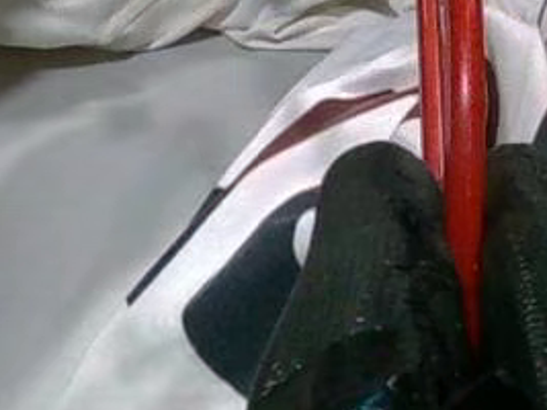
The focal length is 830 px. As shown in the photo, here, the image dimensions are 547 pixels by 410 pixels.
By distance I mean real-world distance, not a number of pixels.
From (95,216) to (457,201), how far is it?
227mm

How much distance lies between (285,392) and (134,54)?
0.318m

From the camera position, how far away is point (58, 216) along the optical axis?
295mm

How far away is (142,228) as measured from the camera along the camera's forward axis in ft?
0.911

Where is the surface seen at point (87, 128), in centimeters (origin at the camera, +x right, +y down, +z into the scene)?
(-7.0, -3.0, 33.0)

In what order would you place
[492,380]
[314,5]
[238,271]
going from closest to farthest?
[492,380] → [238,271] → [314,5]

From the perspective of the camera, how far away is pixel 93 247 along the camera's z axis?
279 millimetres

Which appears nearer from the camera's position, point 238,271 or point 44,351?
point 238,271

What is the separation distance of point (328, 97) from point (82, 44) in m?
0.166

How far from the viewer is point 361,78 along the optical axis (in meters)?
0.235

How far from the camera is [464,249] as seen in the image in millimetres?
73

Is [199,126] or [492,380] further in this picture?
[199,126]

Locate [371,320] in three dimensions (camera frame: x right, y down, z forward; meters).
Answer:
(0.007, 0.009, 0.062)

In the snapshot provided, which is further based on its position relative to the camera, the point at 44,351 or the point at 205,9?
the point at 205,9

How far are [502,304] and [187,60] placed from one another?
29.5 cm

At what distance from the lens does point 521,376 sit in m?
0.060

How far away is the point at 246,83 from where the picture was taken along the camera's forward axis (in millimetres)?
320

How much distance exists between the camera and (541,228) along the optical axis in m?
0.069

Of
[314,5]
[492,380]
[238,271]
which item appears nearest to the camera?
[492,380]

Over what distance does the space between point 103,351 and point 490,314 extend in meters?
0.152

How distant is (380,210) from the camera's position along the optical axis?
7.3cm

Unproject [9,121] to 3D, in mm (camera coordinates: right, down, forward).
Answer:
(-104, -34, 348)

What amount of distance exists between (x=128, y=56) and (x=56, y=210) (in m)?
0.095
